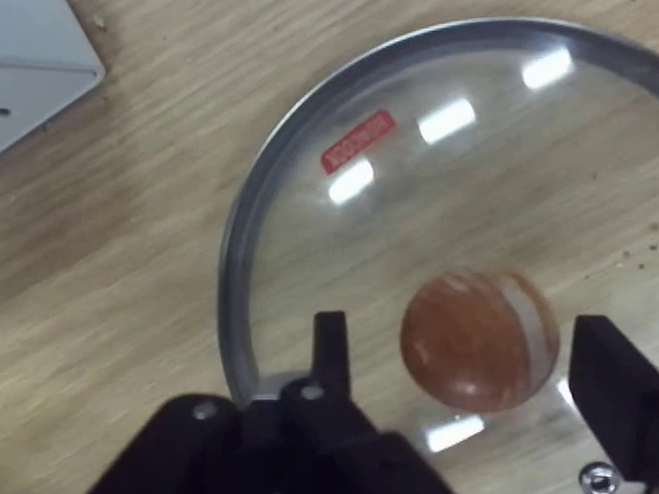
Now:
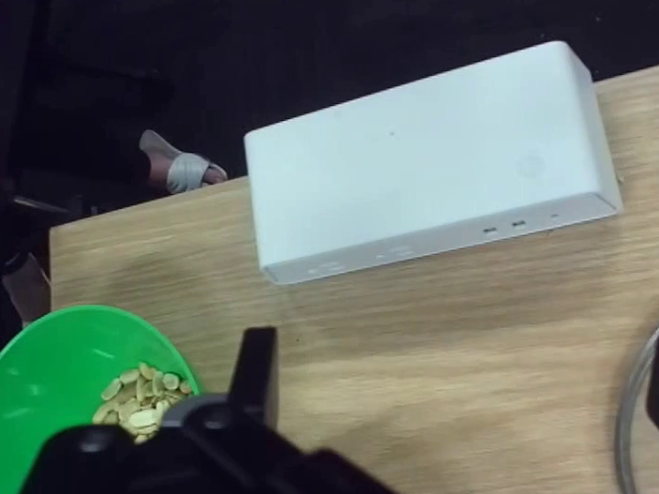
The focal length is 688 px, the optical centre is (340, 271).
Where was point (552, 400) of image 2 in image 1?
[123, 359]
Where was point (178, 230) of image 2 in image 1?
out of view
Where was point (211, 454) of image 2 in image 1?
on the gripper
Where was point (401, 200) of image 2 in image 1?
out of view
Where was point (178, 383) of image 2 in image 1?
out of view
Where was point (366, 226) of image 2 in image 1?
out of view
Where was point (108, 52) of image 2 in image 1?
out of view
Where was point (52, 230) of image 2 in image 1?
out of view
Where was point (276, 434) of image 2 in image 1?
on the gripper
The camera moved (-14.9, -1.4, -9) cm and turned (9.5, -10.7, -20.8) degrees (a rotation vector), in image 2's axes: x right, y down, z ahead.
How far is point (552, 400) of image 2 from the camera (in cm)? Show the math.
Match in image 1: (123, 359)
Lens distortion: small
Without the rotation = (123, 359) rotated by (-9.5, 10.7, 20.8) degrees = (215, 410)
Parallax in x = 215 − 552 = -337 px
Pixels from centre = 215 − 340 = -125 px
Depth = (focal length × move right − pixels from centre × move ahead) / parallax = (688 × (-14.9) − (-125) × (-9)) / (-337) = (-10251.2 − 1125) / (-337) = -11376.2 / (-337) = 33.8 cm
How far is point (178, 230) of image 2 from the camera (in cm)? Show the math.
Match in image 1: out of view, so can't triangulate
Depth ≈ 43.7 cm
